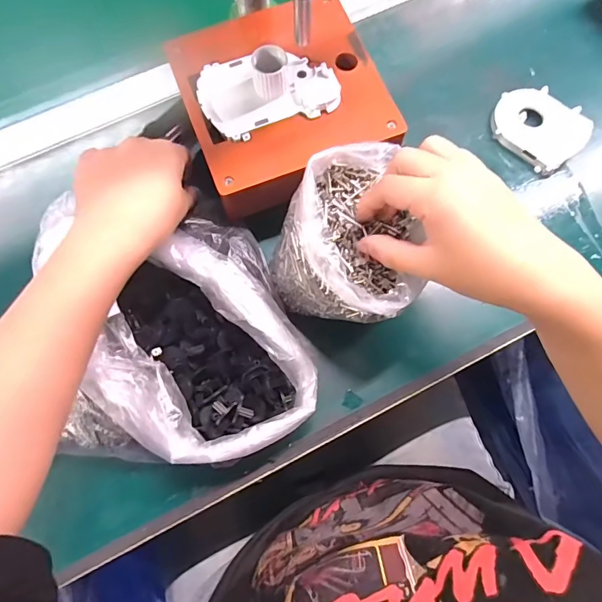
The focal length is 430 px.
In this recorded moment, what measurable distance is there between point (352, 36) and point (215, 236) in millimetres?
195

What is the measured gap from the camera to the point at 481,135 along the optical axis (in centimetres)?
40.6

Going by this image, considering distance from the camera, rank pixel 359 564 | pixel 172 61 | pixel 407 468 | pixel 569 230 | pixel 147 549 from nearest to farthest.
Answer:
1. pixel 359 564
2. pixel 172 61
3. pixel 569 230
4. pixel 407 468
5. pixel 147 549

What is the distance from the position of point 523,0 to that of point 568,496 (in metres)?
0.539

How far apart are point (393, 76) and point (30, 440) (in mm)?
428

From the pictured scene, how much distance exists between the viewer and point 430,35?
435 millimetres

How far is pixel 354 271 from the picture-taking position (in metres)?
0.283

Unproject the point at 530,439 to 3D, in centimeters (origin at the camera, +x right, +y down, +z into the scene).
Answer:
(27.1, 16.4, 50.9)

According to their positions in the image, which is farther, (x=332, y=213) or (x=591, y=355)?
(x=332, y=213)

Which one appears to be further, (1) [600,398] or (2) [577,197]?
(2) [577,197]

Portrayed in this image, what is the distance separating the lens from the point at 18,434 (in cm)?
22.1

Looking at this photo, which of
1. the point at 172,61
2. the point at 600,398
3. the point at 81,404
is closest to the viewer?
the point at 600,398

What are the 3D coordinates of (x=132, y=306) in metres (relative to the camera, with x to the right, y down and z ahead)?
(-0.124, 0.004, 0.317)

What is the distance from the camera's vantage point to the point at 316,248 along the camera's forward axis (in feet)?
0.870

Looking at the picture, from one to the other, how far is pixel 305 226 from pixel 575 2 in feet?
1.374

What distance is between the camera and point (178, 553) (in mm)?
567

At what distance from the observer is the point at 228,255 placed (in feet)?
1.069

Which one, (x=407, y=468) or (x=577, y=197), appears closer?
(x=577, y=197)

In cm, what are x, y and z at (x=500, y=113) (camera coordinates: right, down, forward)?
(18.4, -17.4, 39.9)

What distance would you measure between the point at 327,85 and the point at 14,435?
12.10 inches

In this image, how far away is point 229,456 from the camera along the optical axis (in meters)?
0.284

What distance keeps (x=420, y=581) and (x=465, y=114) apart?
0.393 m

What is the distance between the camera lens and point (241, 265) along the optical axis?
1.064 feet
